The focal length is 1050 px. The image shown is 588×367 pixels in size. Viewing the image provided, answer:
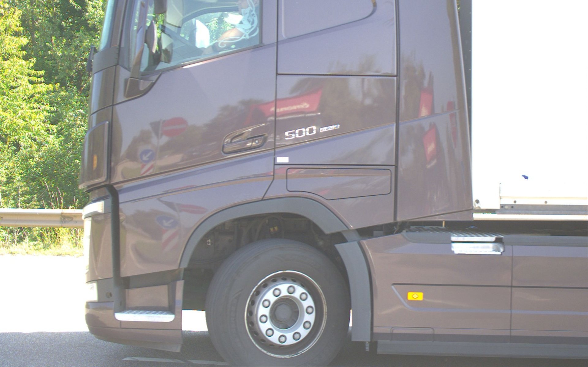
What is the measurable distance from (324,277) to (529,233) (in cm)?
221

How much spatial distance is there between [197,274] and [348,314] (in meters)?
1.07

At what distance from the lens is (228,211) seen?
7128 millimetres

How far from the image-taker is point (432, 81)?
23.3ft

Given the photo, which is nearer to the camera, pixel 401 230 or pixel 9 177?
pixel 401 230

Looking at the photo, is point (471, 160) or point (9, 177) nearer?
point (471, 160)

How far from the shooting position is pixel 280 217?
23.0ft

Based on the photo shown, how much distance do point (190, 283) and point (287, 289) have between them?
0.76 metres

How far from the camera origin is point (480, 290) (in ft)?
23.2

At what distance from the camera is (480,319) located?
7.05m

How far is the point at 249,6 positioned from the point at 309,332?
3.35 metres

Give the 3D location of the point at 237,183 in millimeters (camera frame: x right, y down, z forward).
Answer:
(-372, 29, 7121)

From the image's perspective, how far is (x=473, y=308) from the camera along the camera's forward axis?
703cm

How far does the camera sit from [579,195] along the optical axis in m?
7.23

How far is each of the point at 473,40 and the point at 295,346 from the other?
239 cm

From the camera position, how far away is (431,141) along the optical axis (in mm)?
7092

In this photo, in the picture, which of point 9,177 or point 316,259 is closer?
point 316,259

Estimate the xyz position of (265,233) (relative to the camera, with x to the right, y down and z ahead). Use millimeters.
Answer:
(-193, 392, 7748)

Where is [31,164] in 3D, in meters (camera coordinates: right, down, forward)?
(-6.78, -0.39, 27.27)

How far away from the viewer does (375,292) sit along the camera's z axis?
731 centimetres

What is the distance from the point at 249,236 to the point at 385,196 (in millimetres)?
1201
